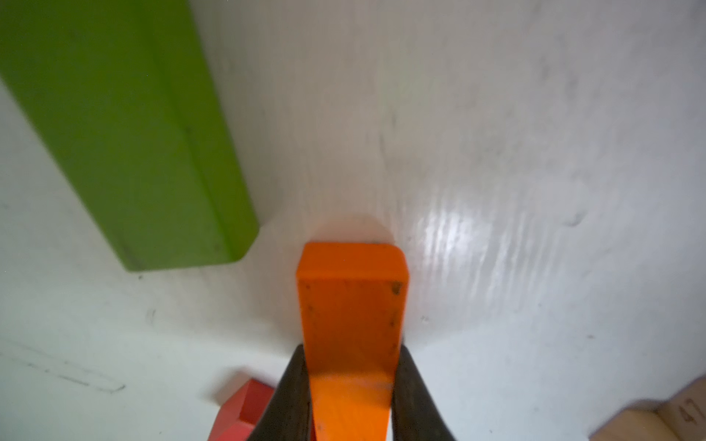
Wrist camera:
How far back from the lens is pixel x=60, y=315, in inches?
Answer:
About 3.3 inches
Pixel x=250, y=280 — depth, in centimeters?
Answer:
About 7.6 centimeters
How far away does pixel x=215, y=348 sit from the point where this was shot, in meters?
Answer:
About 0.092 meters
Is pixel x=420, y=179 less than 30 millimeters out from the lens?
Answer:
No
